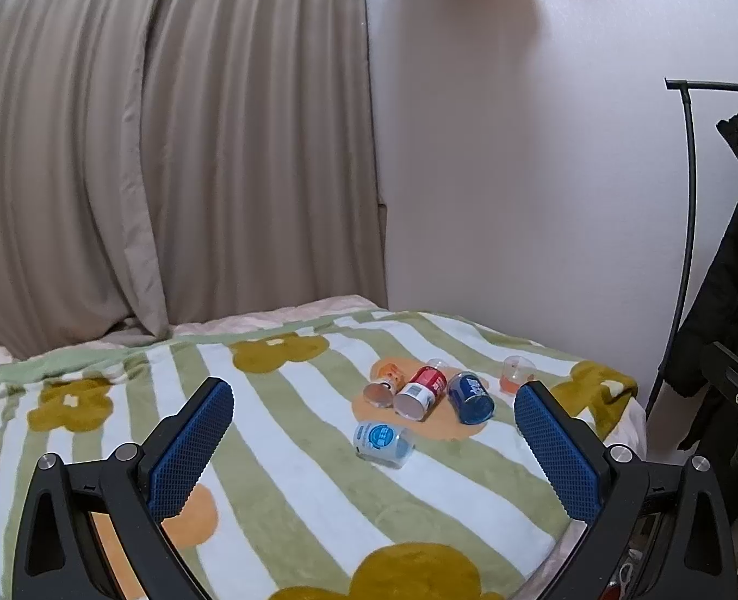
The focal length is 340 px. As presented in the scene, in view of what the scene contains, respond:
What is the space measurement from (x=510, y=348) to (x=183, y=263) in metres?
1.068

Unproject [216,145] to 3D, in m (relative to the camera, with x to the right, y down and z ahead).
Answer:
(-0.562, -0.558, 1.040)

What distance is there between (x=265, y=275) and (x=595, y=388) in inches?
44.75

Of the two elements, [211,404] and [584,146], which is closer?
[211,404]

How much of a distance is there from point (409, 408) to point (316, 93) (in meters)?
1.242

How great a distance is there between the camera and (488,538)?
11.88 inches

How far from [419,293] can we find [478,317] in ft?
0.951

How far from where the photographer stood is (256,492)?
1.270 feet

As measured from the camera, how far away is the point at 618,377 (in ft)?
1.702

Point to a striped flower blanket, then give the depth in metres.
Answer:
(295, 486), 0.404 metres

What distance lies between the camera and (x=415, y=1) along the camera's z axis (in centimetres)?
95.4

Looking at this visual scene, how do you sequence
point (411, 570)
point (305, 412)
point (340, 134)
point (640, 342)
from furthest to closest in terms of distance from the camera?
point (340, 134), point (640, 342), point (305, 412), point (411, 570)

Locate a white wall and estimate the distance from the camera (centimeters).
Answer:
[512,170], 87.5 centimeters

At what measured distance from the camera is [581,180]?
710 mm

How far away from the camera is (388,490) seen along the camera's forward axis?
1.317 ft

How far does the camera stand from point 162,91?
2.721 feet

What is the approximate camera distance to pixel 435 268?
121.1cm

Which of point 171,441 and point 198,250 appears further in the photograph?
point 198,250

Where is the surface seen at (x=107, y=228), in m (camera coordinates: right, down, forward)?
(-0.776, -0.202, 0.751)
